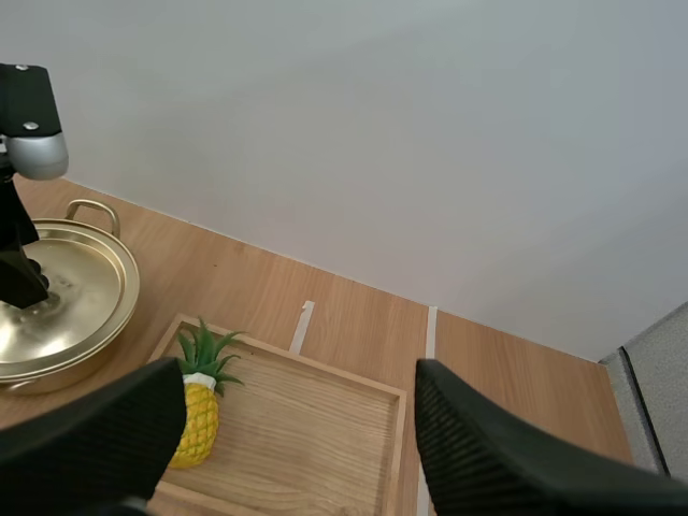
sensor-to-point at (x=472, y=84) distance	14.2 in
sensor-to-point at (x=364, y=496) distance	15.1 in
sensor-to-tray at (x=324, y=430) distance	16.3 in
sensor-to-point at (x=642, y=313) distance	20.1 in
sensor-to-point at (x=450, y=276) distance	20.8 in
